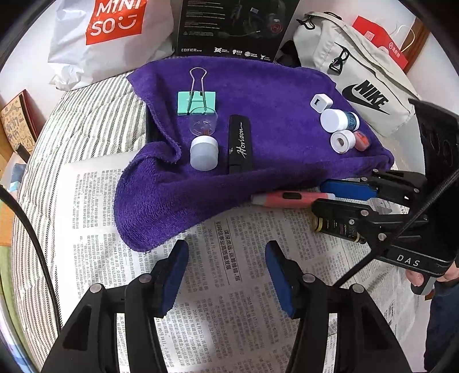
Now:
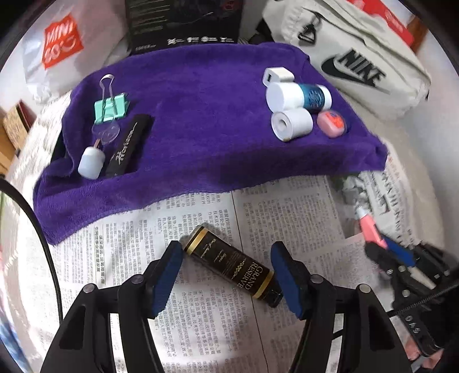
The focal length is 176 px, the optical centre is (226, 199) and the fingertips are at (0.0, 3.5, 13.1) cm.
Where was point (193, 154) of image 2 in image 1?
[293, 158]
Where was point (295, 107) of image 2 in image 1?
[343, 129]
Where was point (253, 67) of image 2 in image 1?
[297, 88]
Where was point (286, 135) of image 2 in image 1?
[343, 150]
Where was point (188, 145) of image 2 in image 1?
[285, 150]
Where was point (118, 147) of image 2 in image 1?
[230, 143]
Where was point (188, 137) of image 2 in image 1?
[284, 144]
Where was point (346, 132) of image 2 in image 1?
[369, 147]
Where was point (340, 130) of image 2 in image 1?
[366, 146]
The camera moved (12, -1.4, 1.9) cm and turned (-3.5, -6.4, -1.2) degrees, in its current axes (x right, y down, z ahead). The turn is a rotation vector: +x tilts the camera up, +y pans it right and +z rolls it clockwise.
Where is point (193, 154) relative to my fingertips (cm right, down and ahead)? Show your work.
Same point in image 1: (293, 158)
Lens distortion: small
With the camera's turn undone = (293, 158) rotated by (3.5, 6.4, 1.2) degrees = (319, 146)
Shift in x = 319 - 193 = 126 px
Pixels from centre = 319 - 226 = 93 px
Depth = (focal length * move right - pixels from centre * move ahead) / shift = (176 * 12 - 93 * 1.9) / 126 = (2112 - 176.7) / 126 = 1935.3 / 126 = 15.4 cm
Right of the camera ≈ -3.0 cm
Down from the camera ≈ -4.1 cm
From the fingertips = (right, down, depth) - fingertips = (-3.0, -4.1, 15.4) - (0.0, 3.5, 13.1) = (-3.0, -7.6, 2.3) cm
Between the fingers? no
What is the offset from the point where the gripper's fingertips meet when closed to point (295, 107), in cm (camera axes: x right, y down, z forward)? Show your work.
Same point in image 1: (343, 129)
Lens distortion: too large to triangulate
Depth by eye ≈ 15.3 cm
Right of the camera ≈ 7.1 cm
Down from the camera ≈ -9.4 cm
From the fingertips = (right, down, depth) - fingertips = (7.1, -9.4, 15.3) - (0.0, 3.5, 13.1) = (7.1, -12.9, 2.2) cm
Between the fingers? no
